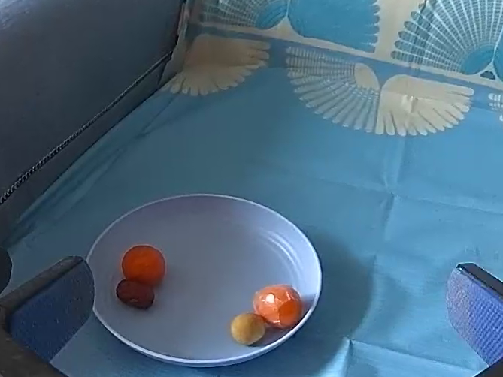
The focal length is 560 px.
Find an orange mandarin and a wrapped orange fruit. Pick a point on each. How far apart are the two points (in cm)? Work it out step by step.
Orange mandarin: pixel (143, 263), depth ≈ 45.3 cm
Wrapped orange fruit: pixel (277, 306), depth ≈ 41.8 cm
Difference in the image plane ≈ 11.3 cm
Depth difference = 45.3 - 41.8 = 3.5 cm
Straight-line distance = sqrt(difference in the image plane^2 + depth difference^2) = sqrt(11.3^2 + 3.5^2) = 11.8 cm
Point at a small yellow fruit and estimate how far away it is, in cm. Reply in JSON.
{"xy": [246, 328], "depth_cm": 41.0}
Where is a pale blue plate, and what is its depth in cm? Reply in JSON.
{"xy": [201, 223], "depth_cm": 52.4}
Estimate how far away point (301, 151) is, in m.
0.654
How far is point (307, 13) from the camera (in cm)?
79.4
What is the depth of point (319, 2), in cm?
78.6
